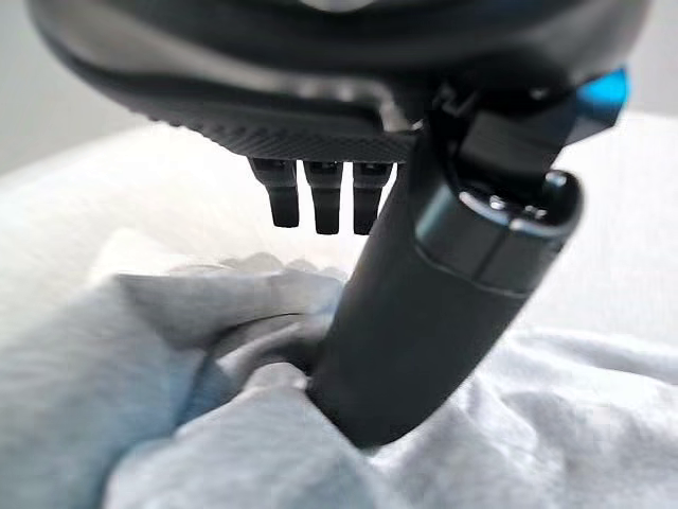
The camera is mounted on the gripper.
How far is the spot at column 65, row 326 from me, looking through this camera in cm? Round it. Just the number.
8
What's the 3D distance the spot at column 359, row 329 to the spot at column 269, row 451 in cm? Round it. Just the number.
3
Could you estimate how far the spot at column 438, row 301 is from the camera in cm? Round it. Just the number.
6
Guess how far the spot at column 309, row 135 is from the lens. Answer in cm. Round it. Just the number.
6
Calculate the distance from the spot at column 65, row 326 to the spot at column 438, row 301. Answer in cm. Round it. Just the number.
9
For this image, is the spot at column 359, row 329 less than 6 centimetres away from the camera? Return a boolean.
false
Between the spot at column 32, row 356 and the spot at column 372, row 480, what's the distance in cm? Round it. Just the number.
8
